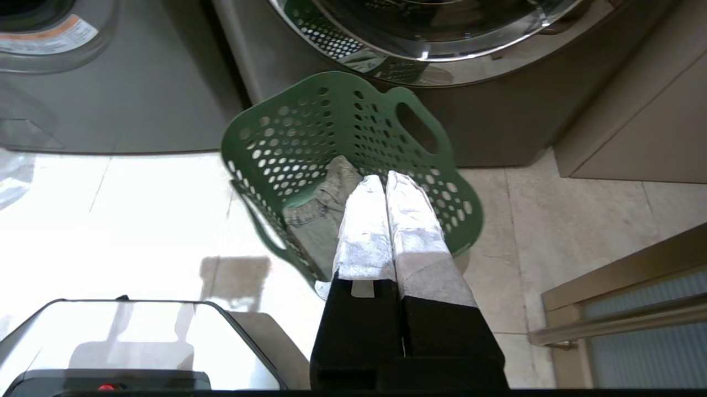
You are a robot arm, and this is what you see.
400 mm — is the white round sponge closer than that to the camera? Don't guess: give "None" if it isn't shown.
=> None
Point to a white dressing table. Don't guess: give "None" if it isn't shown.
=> None
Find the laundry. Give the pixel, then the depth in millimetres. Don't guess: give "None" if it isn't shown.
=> (320, 215), 795 mm
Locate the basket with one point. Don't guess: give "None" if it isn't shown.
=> (331, 121)
